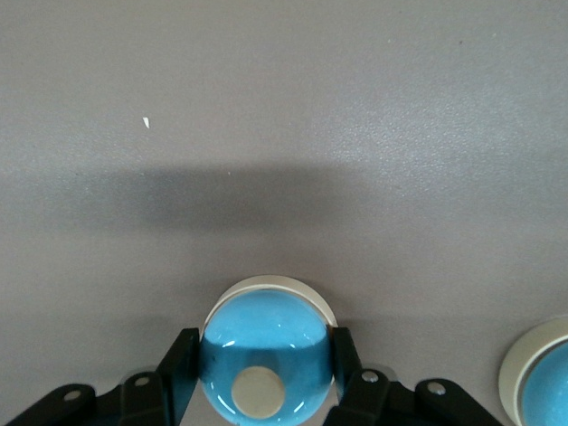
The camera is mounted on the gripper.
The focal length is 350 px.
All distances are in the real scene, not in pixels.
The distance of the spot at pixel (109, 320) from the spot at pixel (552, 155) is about 21.8 cm.
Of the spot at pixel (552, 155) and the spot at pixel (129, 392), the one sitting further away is the spot at pixel (552, 155).
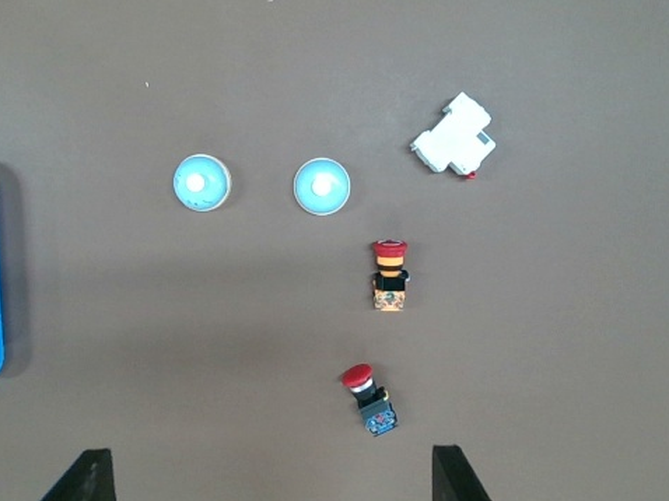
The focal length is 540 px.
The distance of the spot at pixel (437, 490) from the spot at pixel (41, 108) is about 63.4 cm.
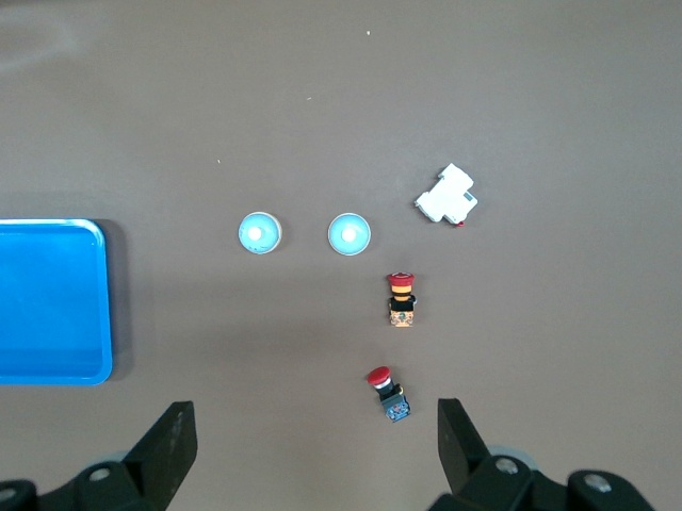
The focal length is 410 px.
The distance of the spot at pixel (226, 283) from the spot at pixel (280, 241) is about 11.1 cm.
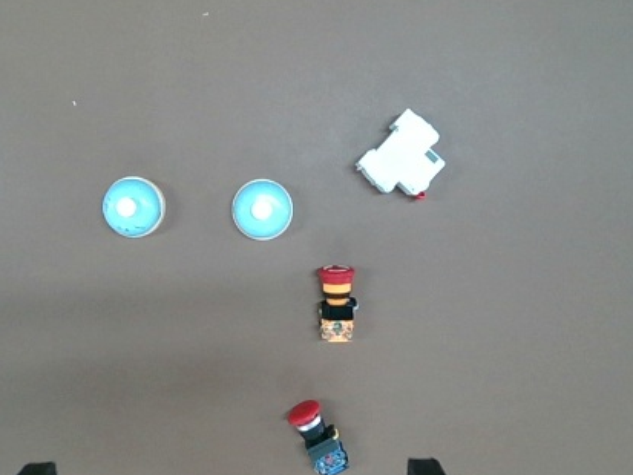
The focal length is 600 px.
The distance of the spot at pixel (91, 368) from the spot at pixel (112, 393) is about 3.6 cm.
